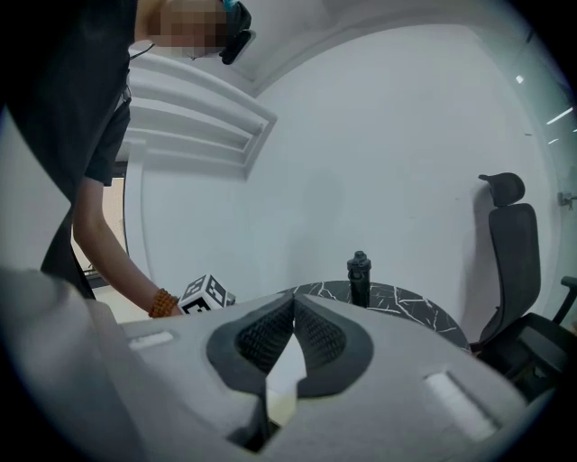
Q: Which is farther from the spot the photo was taken from, point x=316, y=270 or point x=409, y=278?
A: Point x=316, y=270
Q: How far from the camera would you say point x=288, y=232 is?
A: About 111.8 cm
Q: Give the depth of point x=337, y=124 relative to the camera.
A: About 76.8 cm
